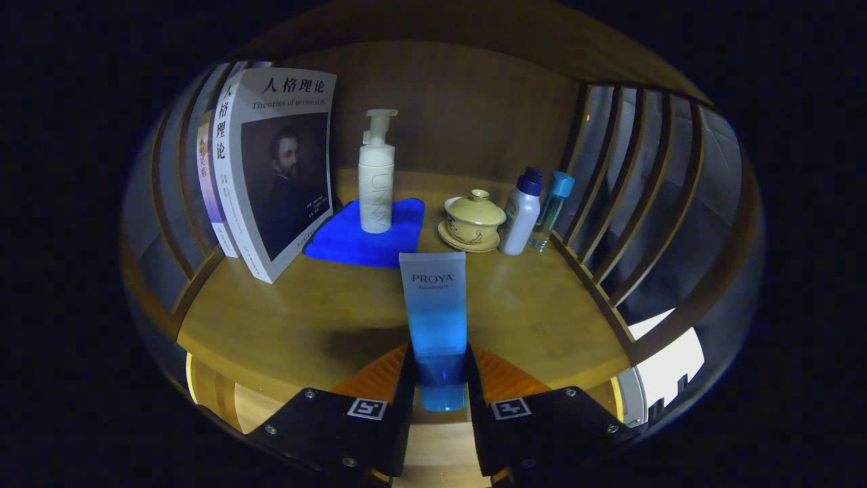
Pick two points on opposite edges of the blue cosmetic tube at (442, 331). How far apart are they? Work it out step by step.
Actual span ≈ 3.1 cm
Edge pixels: (409, 332), (467, 331)
Apparent span = √((467 − 409)² + (332 − 331)²) = 58 px
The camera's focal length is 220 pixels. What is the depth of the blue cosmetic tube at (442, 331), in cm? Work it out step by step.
Distance = focal length × actual span ÷ apparent span = 220 × 3.1 ÷ 58 = 11.8 cm
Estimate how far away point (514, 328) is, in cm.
20.1
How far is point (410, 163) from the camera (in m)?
0.324
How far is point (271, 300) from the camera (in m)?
0.179
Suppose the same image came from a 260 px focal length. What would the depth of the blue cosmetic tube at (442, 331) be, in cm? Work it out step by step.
Distance = focal length × actual span ÷ apparent span = 260 × 3.1 ÷ 58 = 13.9 cm
